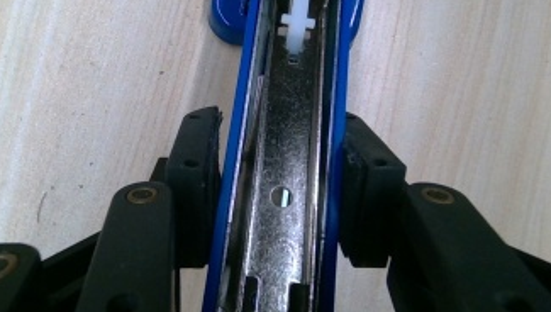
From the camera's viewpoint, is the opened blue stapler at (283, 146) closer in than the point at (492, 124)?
yep
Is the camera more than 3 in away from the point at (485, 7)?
yep
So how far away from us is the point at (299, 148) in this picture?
about 8.2 cm
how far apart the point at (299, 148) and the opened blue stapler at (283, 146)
about 0.3 cm
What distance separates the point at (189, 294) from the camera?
about 11.1 cm
